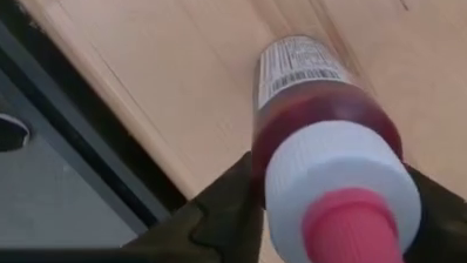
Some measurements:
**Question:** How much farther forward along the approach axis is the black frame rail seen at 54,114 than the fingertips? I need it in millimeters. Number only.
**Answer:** 52

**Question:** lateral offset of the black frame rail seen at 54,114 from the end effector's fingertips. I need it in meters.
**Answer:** 0.109 to the left

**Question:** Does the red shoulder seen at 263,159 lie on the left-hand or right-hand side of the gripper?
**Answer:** left

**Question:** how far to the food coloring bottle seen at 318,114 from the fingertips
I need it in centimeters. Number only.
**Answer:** 3.2

